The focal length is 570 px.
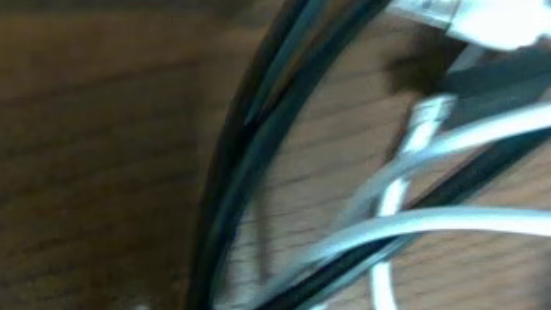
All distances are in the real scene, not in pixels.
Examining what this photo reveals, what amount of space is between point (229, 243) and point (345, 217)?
0.024 m

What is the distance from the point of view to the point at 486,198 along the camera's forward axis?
12.4 centimetres

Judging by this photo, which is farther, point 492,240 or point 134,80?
point 492,240

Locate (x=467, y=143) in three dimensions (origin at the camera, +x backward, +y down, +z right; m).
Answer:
(-0.107, -0.002, 0.034)

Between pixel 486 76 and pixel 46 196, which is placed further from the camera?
pixel 486 76

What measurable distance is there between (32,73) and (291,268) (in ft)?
0.189

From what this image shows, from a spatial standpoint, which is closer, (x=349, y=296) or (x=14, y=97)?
(x=14, y=97)

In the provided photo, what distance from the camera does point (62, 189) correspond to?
9.4cm

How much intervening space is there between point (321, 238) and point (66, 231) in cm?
4.7

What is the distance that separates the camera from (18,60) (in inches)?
3.51

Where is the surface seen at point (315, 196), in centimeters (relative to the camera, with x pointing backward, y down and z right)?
(-11.1, 0.8, 0.7)

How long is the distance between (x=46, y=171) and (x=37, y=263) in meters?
0.016

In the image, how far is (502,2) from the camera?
0.110 m

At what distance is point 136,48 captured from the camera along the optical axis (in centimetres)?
9.5

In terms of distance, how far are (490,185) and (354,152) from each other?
1.25 inches

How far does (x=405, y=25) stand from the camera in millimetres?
110

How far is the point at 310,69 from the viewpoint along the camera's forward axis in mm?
103

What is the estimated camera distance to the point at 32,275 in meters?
0.094

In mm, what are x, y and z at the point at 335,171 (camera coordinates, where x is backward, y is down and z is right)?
(-111, 3, 11)

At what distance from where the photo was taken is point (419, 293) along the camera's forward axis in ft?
0.401

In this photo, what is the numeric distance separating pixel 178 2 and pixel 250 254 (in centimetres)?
4.7
